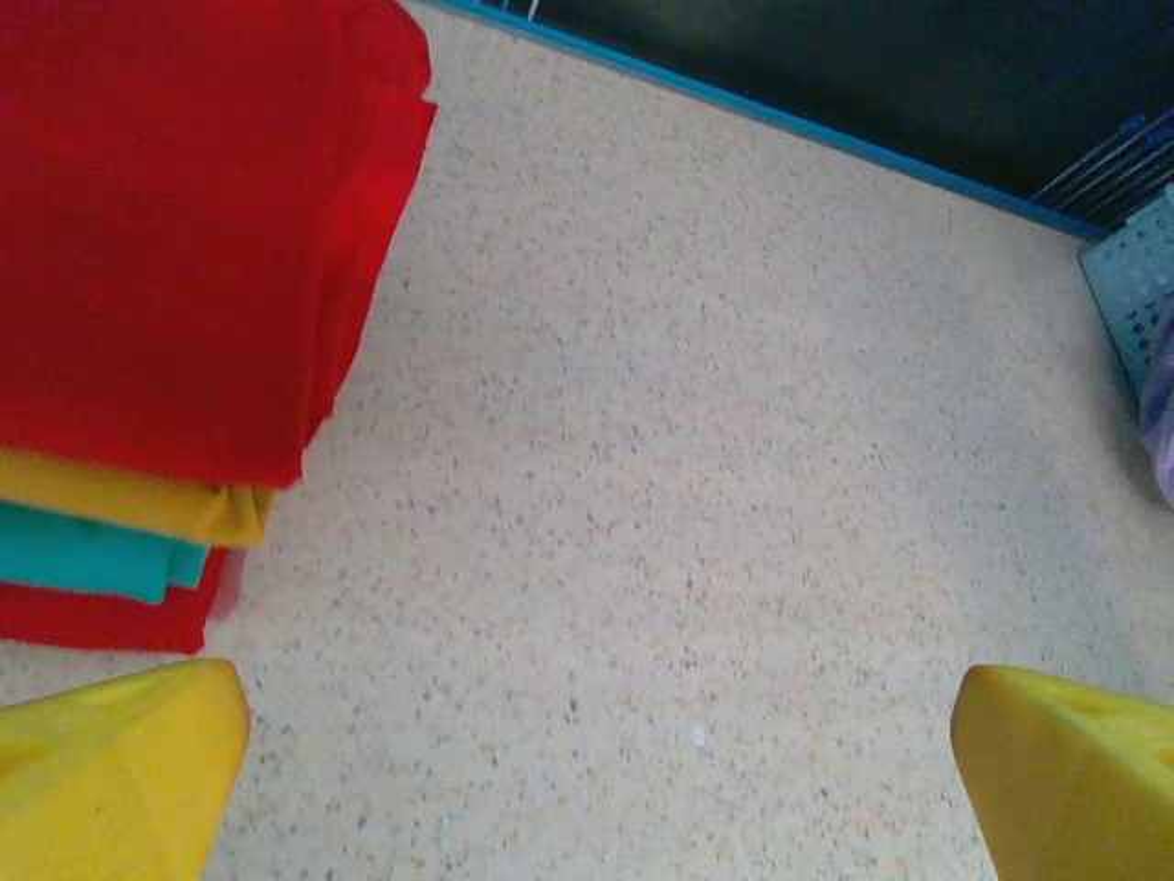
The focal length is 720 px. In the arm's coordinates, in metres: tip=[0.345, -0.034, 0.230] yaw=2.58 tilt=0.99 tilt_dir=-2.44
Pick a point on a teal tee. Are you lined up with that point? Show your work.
Teal tee: at (92, 553)
Where the gripper would land if lowered straight down: (363, 754)
Error right in the picture ≈ -0.094 m
Error up in the picture ≈ 0.050 m
Picture right, in the arm's axes = (cos(yaw), sin(yaw)) = (cos(2.58), sin(2.58)) = (-0.846, 0.533)
Picture up, in the arm's axes = (-sin(yaw), cos(yaw)) = (-0.533, -0.846)
Move = error right × picture right + error up × picture up = -0.094 × (-0.846, 0.533) + 0.050 × (-0.533, -0.846) = (0.053, -0.092) m
Target = tip + move = (0.345, -0.034) + (0.053, -0.092) = (0.398, -0.126) m
Length of the move = √(0.053² + (-0.092)²) = 0.106 m
Lined up (within 0.02 m)? 0.106 ≥ 0.02, so no
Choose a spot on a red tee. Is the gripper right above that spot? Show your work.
Red tee: at (167, 221)
Where the gripper would land if lowered straight down: (363, 754)
Error right in the picture ≈ -0.086 m
Error up in the picture ≈ 0.123 m
Picture right, in the arm's axes = (cos(yaw), sin(yaw)) = (cos(2.58), sin(2.58)) = (-0.846, 0.533)
Picture up, in the arm's axes = (-sin(yaw), cos(yaw)) = (-0.533, -0.846)
Move = error right × picture right + error up × picture up = -0.086 × (-0.846, 0.533) + 0.123 × (-0.533, -0.846) = (0.007, -0.150) m
Target = tip + move = (0.345, -0.034) + (0.007, -0.150) = (0.352, -0.184) m
Length of the move = √(0.007² + (-0.150)²) = 0.150 m
Lined up (within 0.02 m)? 0.150 ≥ 0.02, so no
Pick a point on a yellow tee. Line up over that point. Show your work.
Yellow tee: at (129, 498)
Where the gripper would land if lowered straight down: (363, 754)
Error right in the picture ≈ -0.083 m
Error up in the picture ≈ 0.058 m
Picture right, in the arm's axes = (cos(yaw), sin(yaw)) = (cos(2.58), sin(2.58)) = (-0.846, 0.533)
Picture up, in the arm's axes = (-sin(yaw), cos(yaw)) = (-0.533, -0.846)
Move = error right × picture right + error up × picture up = -0.083 × (-0.846, 0.533) + 0.058 × (-0.533, -0.846) = (0.039, -0.093) m
Target = tip + move = (0.345, -0.034) + (0.039, -0.093) = (0.384, -0.127) m
Length of the move = √(0.039² + (-0.093)²) = 0.101 m
Lined up to begin with (within 0.02 m)? 0.101 ≥ 0.02, so no
